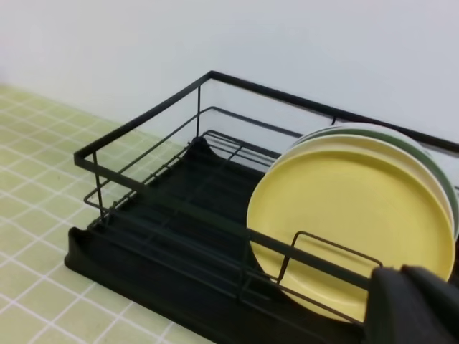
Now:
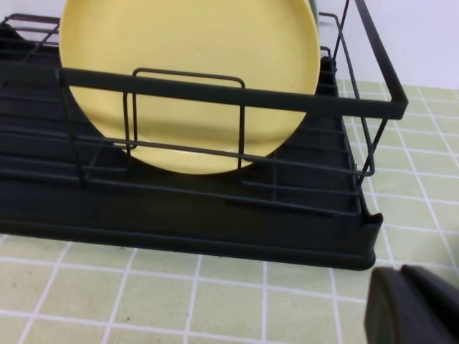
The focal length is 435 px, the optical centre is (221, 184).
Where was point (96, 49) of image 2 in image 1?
[273, 205]
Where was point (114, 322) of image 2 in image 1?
out of view
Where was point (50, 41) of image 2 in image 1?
[232, 161]
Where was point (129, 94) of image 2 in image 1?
[287, 242]
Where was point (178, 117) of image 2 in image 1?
hidden
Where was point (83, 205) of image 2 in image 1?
[232, 318]
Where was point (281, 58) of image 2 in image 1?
[420, 250]
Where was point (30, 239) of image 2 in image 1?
[191, 334]
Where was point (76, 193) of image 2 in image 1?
[229, 306]
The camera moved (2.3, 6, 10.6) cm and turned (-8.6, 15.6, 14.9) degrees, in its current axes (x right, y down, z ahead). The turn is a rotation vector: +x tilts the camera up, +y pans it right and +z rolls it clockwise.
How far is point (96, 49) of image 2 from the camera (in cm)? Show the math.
Match in image 1: (273, 205)
Lens distortion: small
Corrected for the turn = (273, 205) rotated by (8.6, -15.6, -14.9) degrees = (150, 141)
Disparity in y = 141 - 49 = 92 px
Pixels from centre = 141 - 184 = -43 px
Depth = (focal length * move down - pixels from centre * move ahead) / disparity = (435 * 6 - (-43) * 10.6) / 92 = (2610 - (-455.8)) / 92 = 3065.8 / 92 = 33.3 cm
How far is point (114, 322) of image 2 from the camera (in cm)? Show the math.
Match in image 1: out of view, so can't triangulate
Depth by eye: about 27.4 cm
